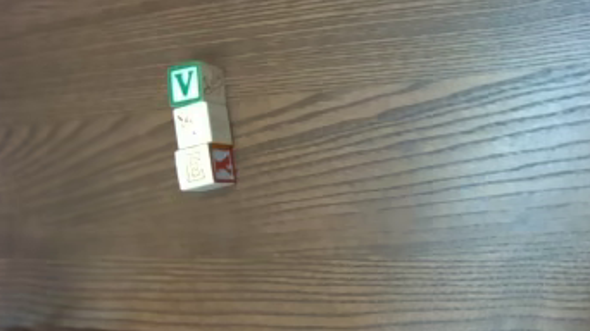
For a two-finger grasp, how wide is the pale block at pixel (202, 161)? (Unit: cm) It's about 4.1cm across.
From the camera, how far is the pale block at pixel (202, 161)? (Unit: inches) I'd estimate 16.0in.
